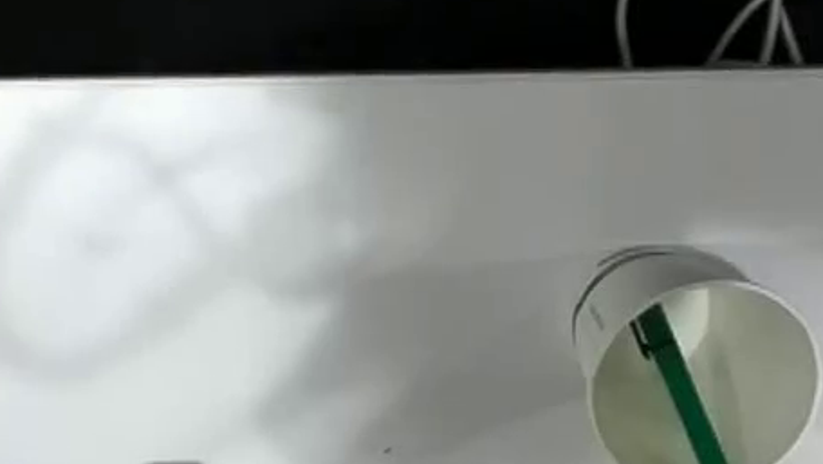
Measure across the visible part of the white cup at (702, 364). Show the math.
Actual span: about 8.8 cm
Endpoints: (590, 385), (815, 344)
Span in the image = sqrt((815 - 590)^2 + (385 - 344)^2) = 229 px
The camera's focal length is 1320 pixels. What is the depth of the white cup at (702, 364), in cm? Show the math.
Depth = focal length * actual span / span in the image = 1320 * 8.8 / 229 = 50.7 cm
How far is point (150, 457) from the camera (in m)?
0.616
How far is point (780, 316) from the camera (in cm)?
50.7
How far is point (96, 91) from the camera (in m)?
0.559
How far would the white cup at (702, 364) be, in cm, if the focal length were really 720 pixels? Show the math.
Depth = focal length * actual span / span in the image = 720 * 8.8 / 229 = 27.7 cm
